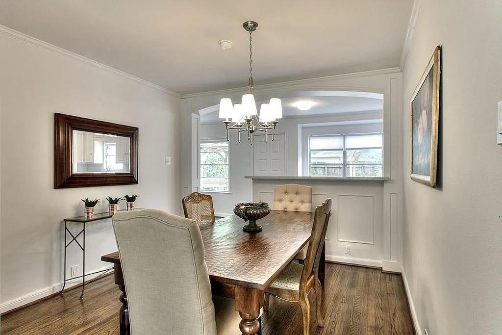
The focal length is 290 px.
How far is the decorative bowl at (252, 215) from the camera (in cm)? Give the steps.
Edges: (233, 210), (270, 210)
Physical size ≈ 30.4 cm
Size in the image = 270 − 233 = 37 px
Depth = focal length × physical size / size in the image = 290 × 30.4 / 37 = 238.3 cm
